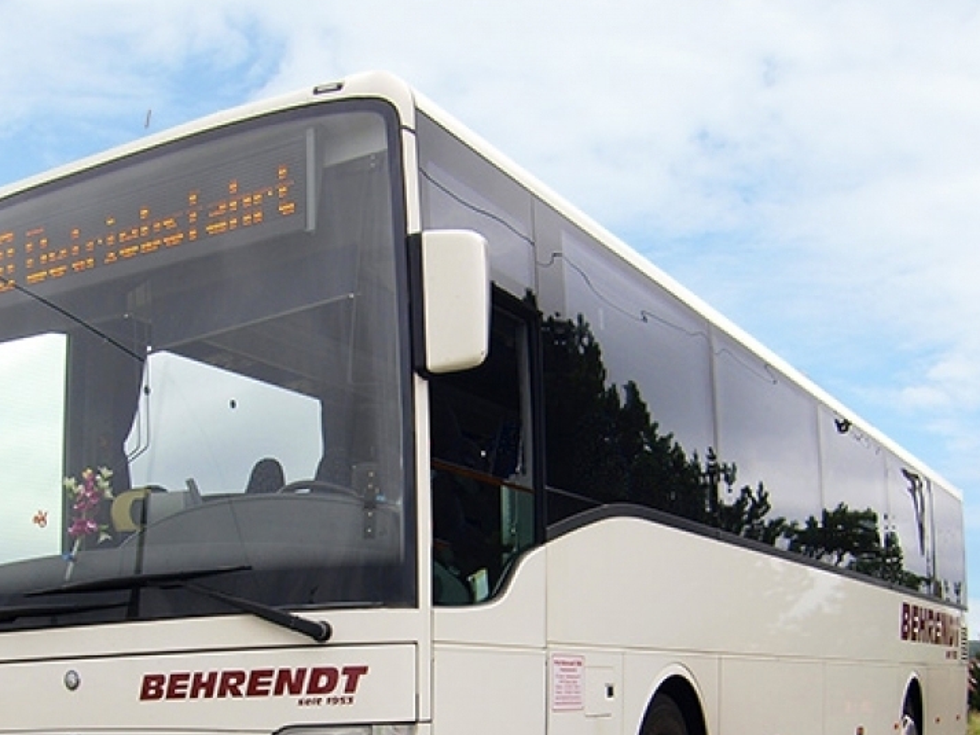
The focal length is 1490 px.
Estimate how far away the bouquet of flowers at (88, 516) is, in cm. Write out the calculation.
Opposite edges: (87, 467), (93, 548)
True span ≈ 31.7 cm
Span in pixels = √((93 − 87)² + (548 − 467)²) = 81 px
Depth = focal length × true span ÷ span in pixels = 1490 × 31.7 ÷ 81 = 583.1 cm
